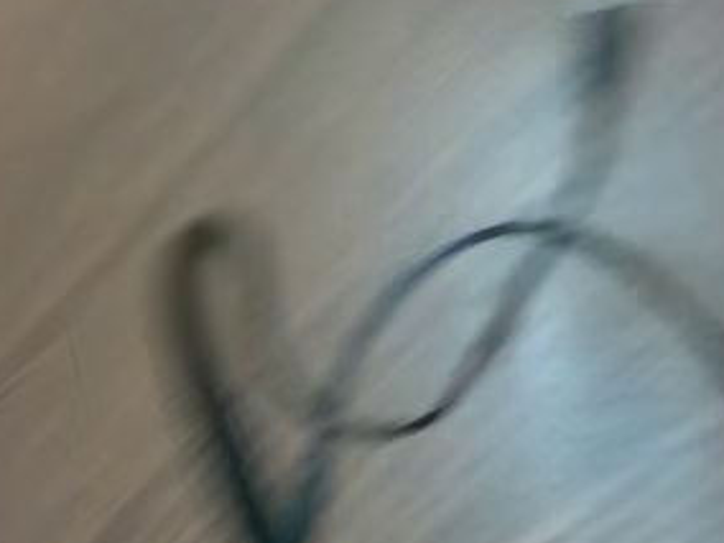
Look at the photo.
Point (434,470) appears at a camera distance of 0.32 m.
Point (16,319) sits 0.40 m from the camera.
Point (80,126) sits 0.38 m from the camera.
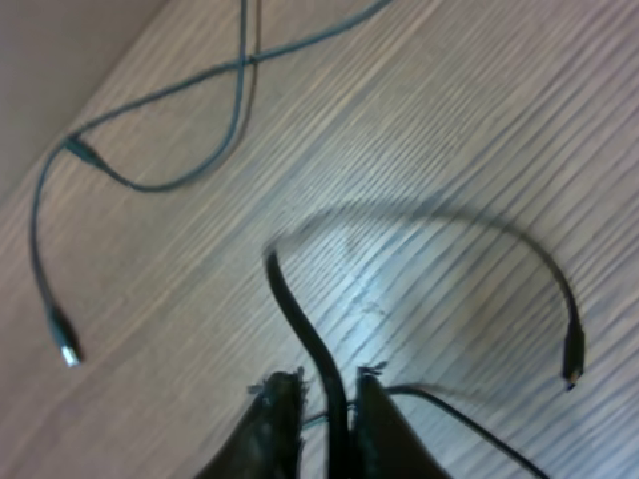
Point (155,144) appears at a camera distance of 0.33 m.
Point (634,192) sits 0.25 m from the camera.
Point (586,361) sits 0.25 m from the camera.
